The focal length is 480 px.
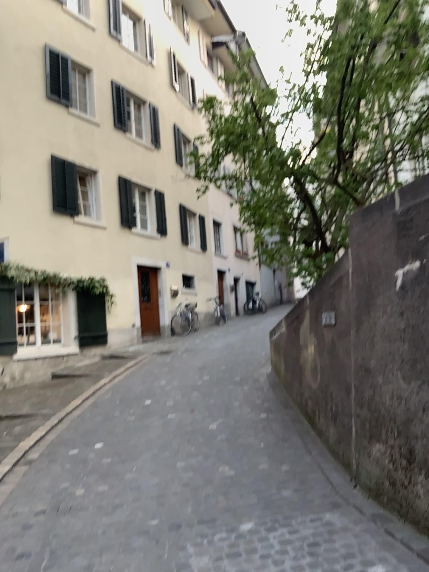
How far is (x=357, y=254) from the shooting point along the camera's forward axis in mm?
3742

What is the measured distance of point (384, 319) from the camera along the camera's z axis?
335 centimetres

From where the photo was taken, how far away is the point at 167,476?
13.8 feet

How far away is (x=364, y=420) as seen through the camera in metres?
3.54

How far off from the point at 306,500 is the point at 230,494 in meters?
0.60

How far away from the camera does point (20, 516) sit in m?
3.71

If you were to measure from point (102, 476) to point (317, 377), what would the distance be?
7.33ft

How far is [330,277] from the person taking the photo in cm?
451

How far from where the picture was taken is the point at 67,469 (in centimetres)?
465

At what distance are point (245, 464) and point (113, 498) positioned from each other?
3.87 ft

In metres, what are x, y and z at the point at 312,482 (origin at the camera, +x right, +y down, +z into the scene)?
(0.77, 1.57, 3.79)

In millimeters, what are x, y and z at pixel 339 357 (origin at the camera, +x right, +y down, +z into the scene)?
(1054, 621, 4070)

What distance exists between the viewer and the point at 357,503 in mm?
3381

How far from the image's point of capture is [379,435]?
332cm

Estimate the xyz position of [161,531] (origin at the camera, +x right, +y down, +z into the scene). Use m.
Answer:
(-0.37, 1.66, 3.22)
